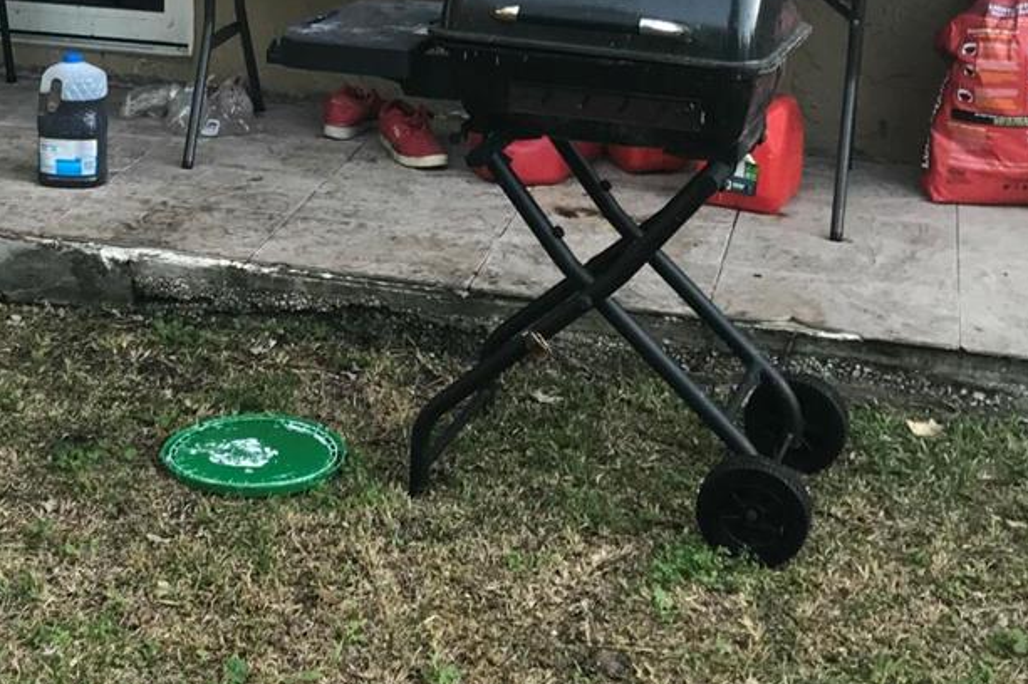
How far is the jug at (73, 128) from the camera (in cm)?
465.4
